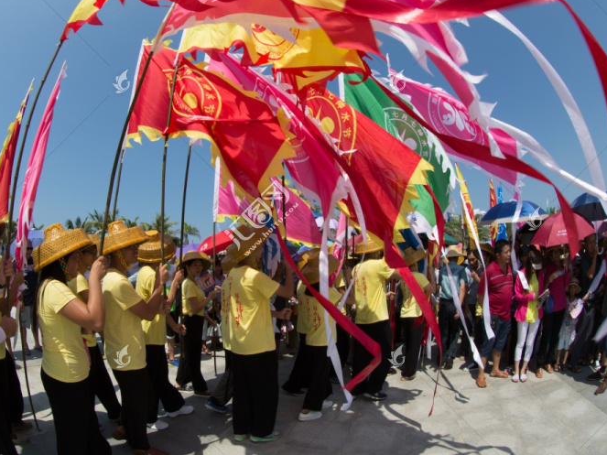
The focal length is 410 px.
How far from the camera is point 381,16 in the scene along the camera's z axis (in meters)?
2.31

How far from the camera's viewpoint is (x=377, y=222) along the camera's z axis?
3437mm

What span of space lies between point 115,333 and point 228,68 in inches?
115

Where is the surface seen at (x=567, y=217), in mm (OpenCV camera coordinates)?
(1471, -60, 2490)

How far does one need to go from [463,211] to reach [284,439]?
289cm

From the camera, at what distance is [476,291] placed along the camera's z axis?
6.60 meters

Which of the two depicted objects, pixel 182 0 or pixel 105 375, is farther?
pixel 105 375

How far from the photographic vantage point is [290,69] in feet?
10.6

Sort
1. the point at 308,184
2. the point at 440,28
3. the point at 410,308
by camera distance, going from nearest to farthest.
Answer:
1. the point at 440,28
2. the point at 308,184
3. the point at 410,308

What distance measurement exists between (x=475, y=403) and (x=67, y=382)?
4.27m

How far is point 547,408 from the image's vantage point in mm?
4795

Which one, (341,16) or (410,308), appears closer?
(341,16)

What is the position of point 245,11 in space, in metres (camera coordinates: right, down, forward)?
(-0.38, -1.41, 2.62)

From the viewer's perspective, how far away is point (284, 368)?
20.8ft

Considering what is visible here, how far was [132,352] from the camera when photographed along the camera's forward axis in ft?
10.7

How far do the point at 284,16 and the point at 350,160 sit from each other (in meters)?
1.70

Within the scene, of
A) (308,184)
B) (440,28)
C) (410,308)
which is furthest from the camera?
(410,308)

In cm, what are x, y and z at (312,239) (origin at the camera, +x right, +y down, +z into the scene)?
(11, 16, 556)

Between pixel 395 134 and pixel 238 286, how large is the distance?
3050mm

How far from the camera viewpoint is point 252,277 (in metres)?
3.67

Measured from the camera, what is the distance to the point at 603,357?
5433 millimetres

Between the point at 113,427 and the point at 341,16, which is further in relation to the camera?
the point at 113,427

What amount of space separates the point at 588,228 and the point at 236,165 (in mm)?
4628
